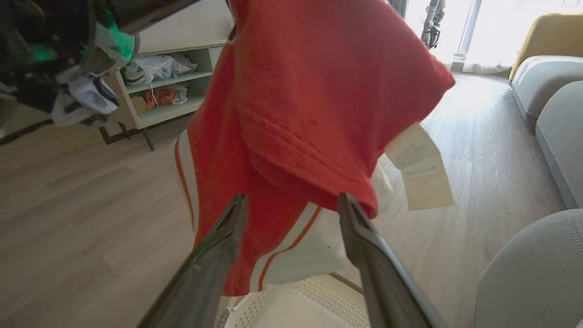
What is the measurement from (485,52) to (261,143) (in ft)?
13.716

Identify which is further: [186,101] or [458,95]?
[458,95]

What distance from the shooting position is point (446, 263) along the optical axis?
644 mm

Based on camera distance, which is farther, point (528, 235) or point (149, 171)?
point (149, 171)

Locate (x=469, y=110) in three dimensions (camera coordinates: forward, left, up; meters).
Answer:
(1.749, -1.387, 0.414)

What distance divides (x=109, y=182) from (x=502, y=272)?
4.739 feet

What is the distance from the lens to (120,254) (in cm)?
72.1

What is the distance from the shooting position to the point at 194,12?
65.47 inches

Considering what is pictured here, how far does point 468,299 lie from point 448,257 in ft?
0.416

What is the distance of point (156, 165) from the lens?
4.006ft

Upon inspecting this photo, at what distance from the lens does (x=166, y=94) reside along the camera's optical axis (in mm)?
1488

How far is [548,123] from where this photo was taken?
1113mm

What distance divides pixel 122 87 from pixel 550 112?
224.1 centimetres

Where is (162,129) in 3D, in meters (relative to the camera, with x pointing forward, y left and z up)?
(1.674, 0.940, 0.254)

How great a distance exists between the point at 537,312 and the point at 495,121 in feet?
5.766

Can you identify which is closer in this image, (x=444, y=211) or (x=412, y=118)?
(x=412, y=118)

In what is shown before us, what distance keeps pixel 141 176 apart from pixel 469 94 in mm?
2783

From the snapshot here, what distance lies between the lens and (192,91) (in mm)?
1792

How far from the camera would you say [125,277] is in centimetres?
64.8

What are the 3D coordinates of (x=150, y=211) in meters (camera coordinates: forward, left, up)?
(0.900, 0.550, -0.185)

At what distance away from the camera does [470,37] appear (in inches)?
119.43

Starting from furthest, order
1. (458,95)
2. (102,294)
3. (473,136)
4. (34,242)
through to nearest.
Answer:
(458,95)
(473,136)
(34,242)
(102,294)

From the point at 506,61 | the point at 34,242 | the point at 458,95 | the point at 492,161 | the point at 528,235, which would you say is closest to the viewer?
the point at 528,235
